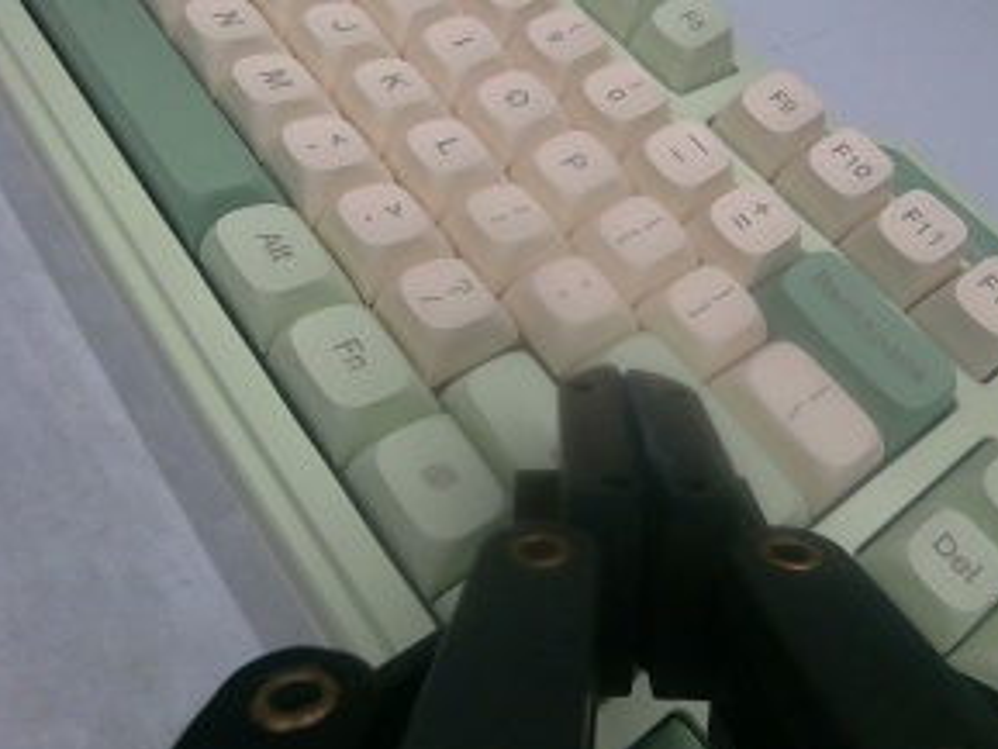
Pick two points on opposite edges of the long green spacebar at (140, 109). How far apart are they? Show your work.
Real size: about 1.7 cm
Edge pixels: (111, 129), (192, 76)
Size in pixels = sqrt((192 - 111)^2 + (129 - 76)^2) = 97 px
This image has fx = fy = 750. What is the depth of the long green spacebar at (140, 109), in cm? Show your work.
Depth = focal length * real size / size in pixels = 750 * 1.7 / 97 = 13.1 cm
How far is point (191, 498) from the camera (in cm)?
12.4
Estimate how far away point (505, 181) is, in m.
0.138
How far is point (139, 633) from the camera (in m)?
0.112
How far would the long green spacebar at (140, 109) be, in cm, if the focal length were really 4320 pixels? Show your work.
Depth = focal length * real size / size in pixels = 4320 * 1.7 / 97 = 75.7 cm
